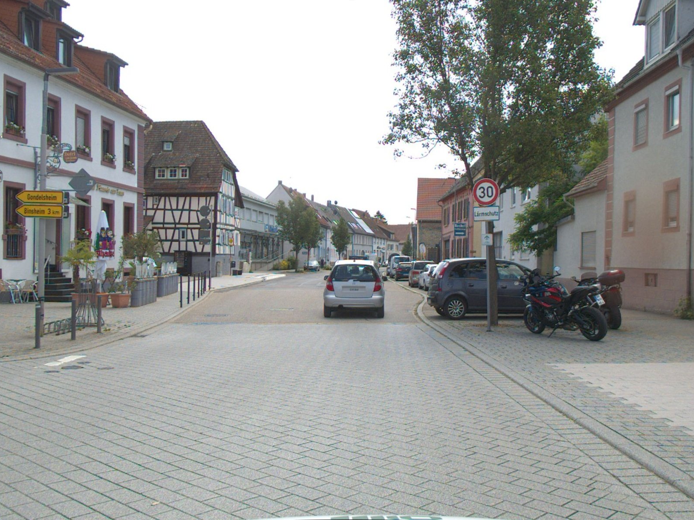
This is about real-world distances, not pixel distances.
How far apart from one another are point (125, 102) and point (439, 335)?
73.9 feet

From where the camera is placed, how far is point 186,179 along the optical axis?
57228 millimetres

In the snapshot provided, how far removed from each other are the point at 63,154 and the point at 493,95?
17728 millimetres

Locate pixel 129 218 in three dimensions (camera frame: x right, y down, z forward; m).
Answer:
(-10.23, -1.86, 33.00)

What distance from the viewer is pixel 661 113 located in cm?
2117

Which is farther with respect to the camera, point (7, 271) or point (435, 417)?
point (7, 271)

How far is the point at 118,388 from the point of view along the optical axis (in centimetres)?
837

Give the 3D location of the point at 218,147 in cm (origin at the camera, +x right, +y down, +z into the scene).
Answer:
(-1087, -904, 5924)

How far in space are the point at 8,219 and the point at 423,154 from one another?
14.7 meters

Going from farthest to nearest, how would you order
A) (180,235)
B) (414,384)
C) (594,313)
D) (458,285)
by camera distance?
(180,235) → (458,285) → (594,313) → (414,384)

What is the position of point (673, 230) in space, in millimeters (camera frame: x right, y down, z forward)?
(9446, -823, 20234)

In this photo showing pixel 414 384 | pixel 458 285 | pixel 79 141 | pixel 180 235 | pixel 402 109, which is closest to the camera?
pixel 414 384

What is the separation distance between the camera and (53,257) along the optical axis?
87.4 ft

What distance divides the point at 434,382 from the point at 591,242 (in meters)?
20.4

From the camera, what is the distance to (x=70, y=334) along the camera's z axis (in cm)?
1492

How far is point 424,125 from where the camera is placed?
17.3 meters

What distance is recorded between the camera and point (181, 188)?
56.6 metres

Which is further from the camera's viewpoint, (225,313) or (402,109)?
(225,313)

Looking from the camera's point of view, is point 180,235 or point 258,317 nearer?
point 258,317

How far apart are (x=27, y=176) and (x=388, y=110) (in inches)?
560

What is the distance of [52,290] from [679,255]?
2054 cm

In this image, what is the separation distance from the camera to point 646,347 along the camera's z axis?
12364 mm

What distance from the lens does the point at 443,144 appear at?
17.3 meters
